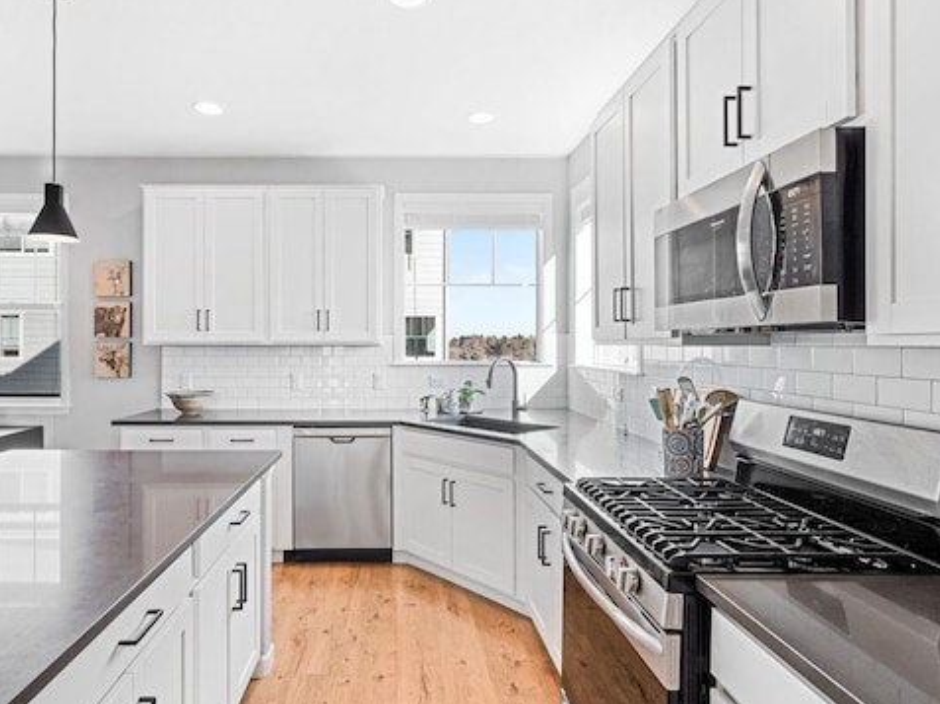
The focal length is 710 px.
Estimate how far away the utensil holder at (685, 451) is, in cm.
223.0
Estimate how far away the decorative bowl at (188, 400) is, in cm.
436.3
